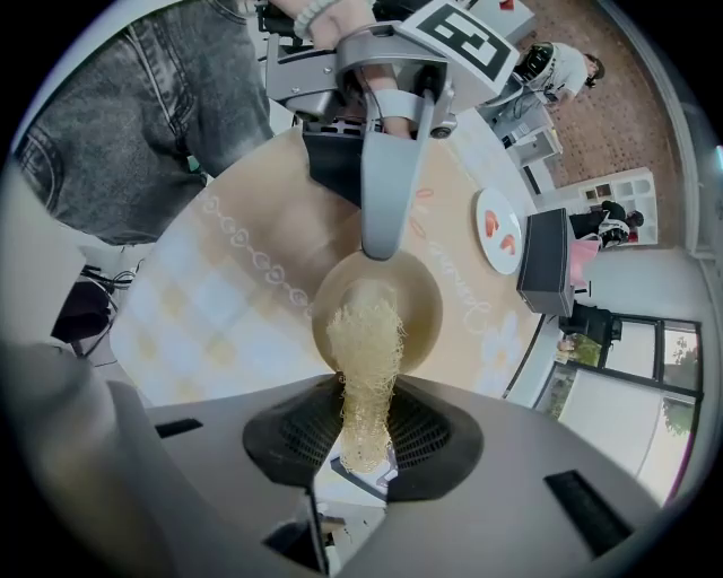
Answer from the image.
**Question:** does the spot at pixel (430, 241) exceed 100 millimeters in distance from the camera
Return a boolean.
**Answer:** True

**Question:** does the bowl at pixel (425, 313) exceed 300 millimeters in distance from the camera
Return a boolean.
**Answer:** False

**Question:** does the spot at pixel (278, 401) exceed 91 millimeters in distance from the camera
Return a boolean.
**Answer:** False

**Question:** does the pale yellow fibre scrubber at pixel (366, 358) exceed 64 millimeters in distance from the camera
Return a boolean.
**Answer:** True

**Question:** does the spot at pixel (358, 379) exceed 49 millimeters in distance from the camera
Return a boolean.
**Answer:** True

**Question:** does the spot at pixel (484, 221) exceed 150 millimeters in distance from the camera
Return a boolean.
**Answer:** True

